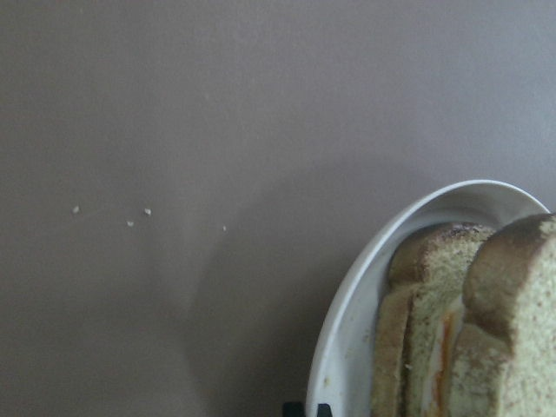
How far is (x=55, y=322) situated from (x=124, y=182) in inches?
2.41

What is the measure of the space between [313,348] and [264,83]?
13.2 cm

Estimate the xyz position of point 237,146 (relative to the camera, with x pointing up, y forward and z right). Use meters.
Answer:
(0.031, 0.192, -0.019)

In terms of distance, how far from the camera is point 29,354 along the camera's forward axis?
0.497ft

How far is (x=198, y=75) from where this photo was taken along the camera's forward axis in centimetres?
18.7

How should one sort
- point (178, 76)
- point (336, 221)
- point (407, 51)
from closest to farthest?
1. point (178, 76)
2. point (336, 221)
3. point (407, 51)

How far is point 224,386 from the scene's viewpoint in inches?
7.01

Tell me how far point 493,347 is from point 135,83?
0.175 m

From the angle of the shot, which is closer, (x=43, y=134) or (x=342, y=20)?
(x=43, y=134)

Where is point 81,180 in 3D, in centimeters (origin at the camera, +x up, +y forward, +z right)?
(1.2, 16.4, -8.0)

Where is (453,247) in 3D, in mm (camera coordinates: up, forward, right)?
(-16, 181, 78)

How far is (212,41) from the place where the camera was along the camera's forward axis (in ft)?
0.629

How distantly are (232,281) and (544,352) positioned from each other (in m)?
0.123

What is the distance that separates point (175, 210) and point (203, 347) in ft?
0.201

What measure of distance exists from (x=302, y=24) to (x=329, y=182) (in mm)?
84

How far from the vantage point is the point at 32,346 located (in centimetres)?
15.2

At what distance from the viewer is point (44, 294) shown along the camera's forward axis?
15.5 cm

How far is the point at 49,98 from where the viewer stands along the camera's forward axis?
162mm

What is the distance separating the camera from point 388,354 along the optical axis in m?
0.173

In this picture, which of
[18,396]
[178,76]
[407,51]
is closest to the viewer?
[18,396]

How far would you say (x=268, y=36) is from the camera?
0.204 meters

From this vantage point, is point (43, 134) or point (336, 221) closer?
point (43, 134)

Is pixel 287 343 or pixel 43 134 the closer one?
pixel 43 134
